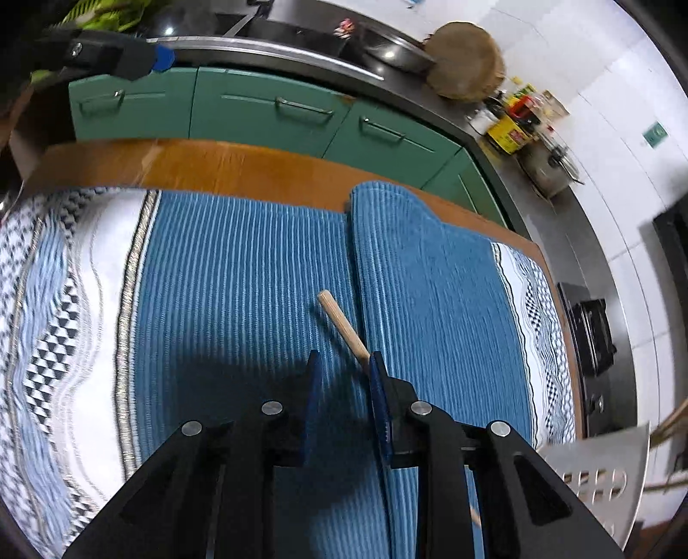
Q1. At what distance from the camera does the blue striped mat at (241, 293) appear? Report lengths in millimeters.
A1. 145 mm

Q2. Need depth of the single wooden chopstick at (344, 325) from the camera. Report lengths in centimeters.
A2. 14.2 cm

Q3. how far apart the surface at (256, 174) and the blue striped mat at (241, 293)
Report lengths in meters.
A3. 0.104 m

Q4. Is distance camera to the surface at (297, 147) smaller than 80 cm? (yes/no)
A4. yes

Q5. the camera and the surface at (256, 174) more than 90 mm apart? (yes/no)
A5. yes

